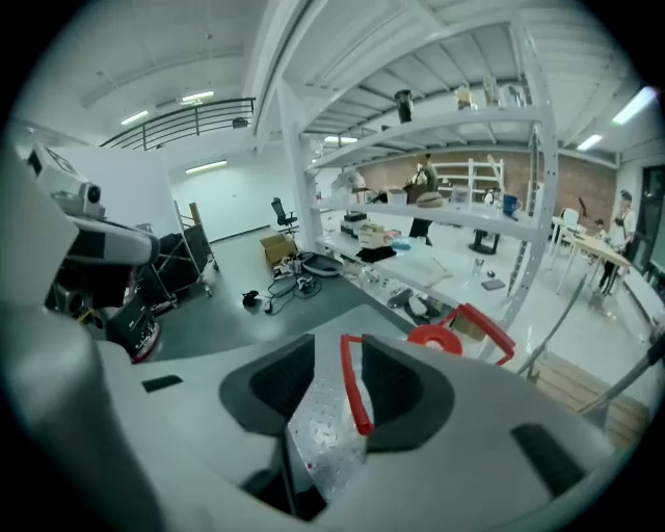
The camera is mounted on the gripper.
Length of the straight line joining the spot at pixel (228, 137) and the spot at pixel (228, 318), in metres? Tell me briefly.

Looks like 4.42 metres.

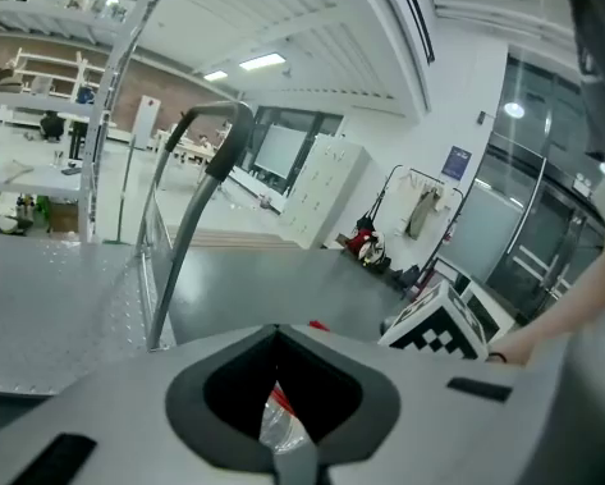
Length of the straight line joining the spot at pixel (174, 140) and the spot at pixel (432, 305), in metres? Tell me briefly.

Looks like 0.80 metres.

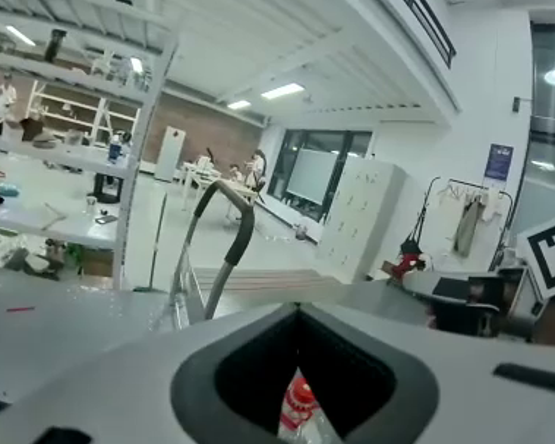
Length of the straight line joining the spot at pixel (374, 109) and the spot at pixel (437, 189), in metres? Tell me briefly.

Looks like 1.96 metres.

